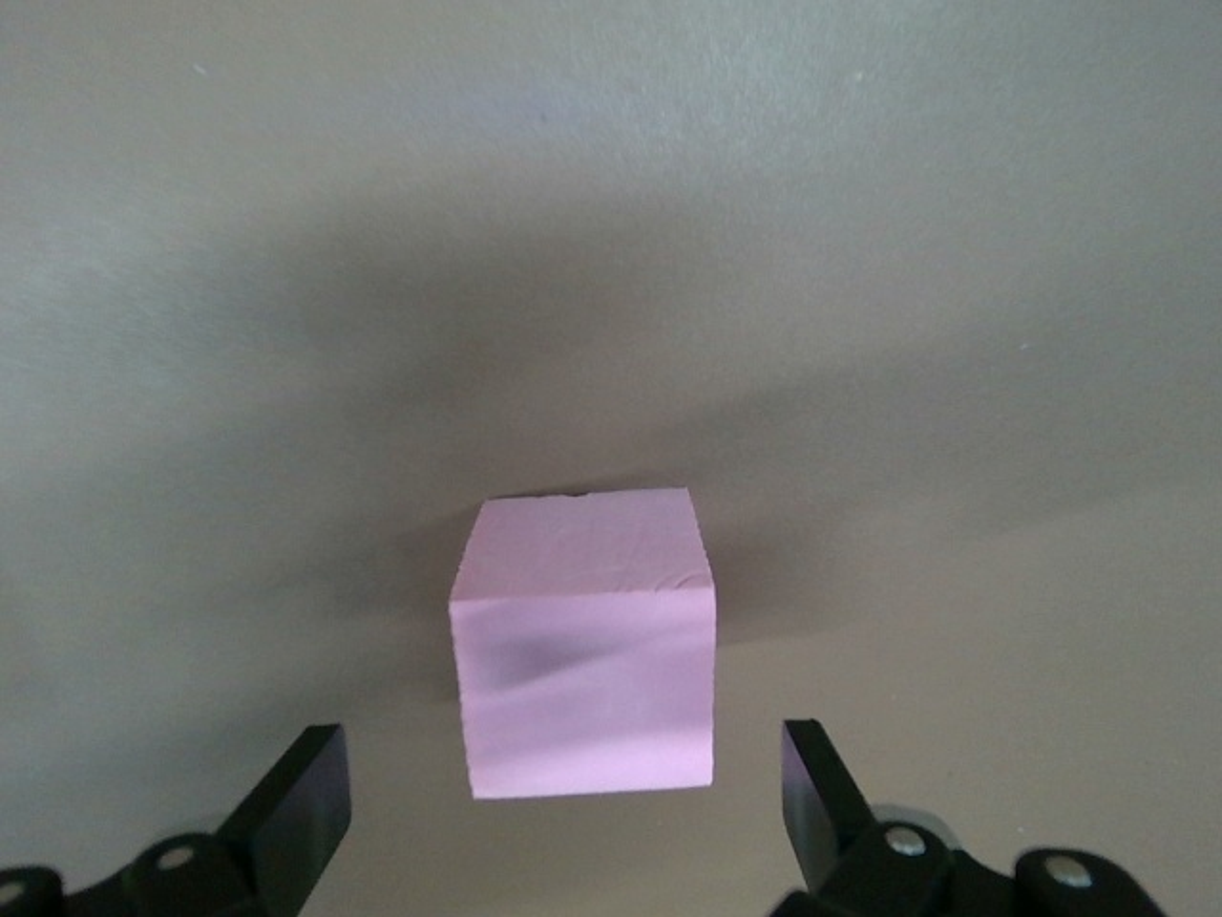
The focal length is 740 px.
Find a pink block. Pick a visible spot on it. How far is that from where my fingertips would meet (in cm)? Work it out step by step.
Where the fingertips would meet: pixel (567, 730), depth ≈ 16.4 cm
Pink block: pixel (583, 610), depth ≈ 16.6 cm
Ahead = object depth − fingertip depth = 16.6 − 16.4 = 0.2 cm
Right of the fingertips ≈ 0.4 cm
Down from the fingertips ≈ -2.6 cm
Distance = √(ahead² + right² + down²) = √(0.2² + 0.4² + (-2.6)²) = 2.6 cm
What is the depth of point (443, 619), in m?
0.24
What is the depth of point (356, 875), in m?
0.28
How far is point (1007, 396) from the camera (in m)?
0.21
